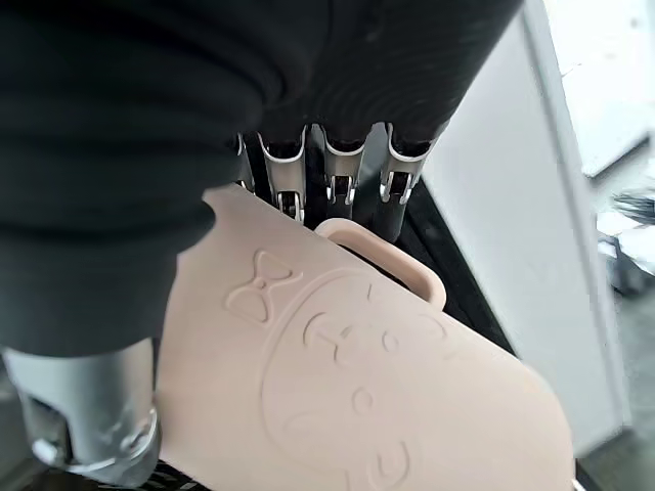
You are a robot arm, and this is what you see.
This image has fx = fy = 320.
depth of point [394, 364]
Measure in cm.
10.7 cm
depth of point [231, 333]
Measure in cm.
9.7 cm
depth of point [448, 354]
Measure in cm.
11.6 cm
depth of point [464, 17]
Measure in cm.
5.4 cm
